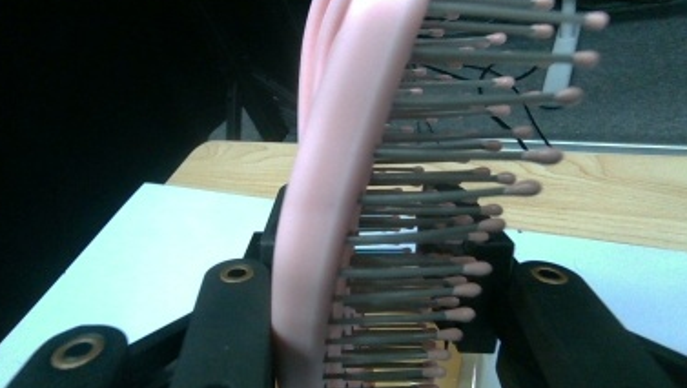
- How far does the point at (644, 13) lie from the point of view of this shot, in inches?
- 54.4 inches
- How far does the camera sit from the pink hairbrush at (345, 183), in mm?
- 56 millimetres
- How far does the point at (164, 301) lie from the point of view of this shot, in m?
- 0.315 metres
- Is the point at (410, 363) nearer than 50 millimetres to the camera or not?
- no
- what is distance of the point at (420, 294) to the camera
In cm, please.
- 7.4 centimetres
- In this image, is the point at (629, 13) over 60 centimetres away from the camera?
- yes
